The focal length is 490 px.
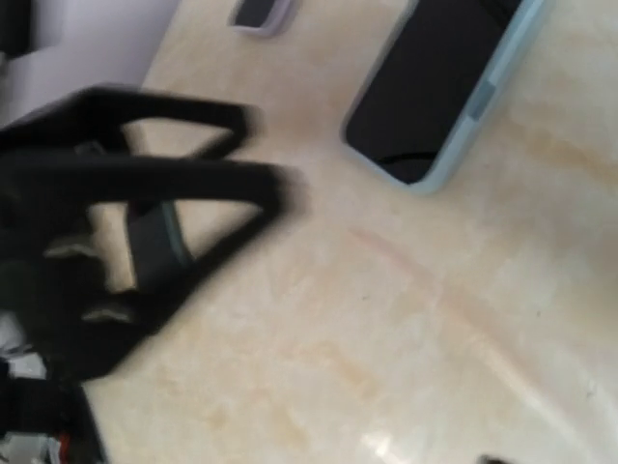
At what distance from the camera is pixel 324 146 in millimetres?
298

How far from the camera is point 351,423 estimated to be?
237 mm

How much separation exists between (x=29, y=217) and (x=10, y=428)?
1.465 ft

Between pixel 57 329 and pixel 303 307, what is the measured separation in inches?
6.83

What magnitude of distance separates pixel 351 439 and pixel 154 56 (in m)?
0.493

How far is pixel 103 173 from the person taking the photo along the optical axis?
0.115 m

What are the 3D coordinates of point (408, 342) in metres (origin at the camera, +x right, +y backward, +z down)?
(0.049, -0.225, 0.052)

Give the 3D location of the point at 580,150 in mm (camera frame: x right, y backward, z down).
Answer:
(113, -184, -33)

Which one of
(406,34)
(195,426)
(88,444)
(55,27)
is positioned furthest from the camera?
(55,27)

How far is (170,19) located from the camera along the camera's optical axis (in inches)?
23.06

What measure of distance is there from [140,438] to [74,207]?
33.4 cm

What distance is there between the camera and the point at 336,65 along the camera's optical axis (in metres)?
0.308

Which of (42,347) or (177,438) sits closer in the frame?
(42,347)

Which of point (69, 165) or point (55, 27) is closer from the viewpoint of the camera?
point (69, 165)

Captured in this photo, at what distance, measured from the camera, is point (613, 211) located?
17.0 cm

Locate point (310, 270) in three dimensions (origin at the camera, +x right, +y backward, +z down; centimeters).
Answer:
(0.4, -28.4, 2.2)

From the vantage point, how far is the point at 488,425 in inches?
7.38

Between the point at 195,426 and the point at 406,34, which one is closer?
the point at 406,34

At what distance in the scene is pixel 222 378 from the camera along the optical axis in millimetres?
320

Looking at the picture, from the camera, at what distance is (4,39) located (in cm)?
13.2

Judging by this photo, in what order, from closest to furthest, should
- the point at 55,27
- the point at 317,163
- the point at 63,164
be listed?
the point at 63,164 < the point at 317,163 < the point at 55,27

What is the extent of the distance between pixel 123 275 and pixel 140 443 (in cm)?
16.3

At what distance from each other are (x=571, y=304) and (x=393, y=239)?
94 mm
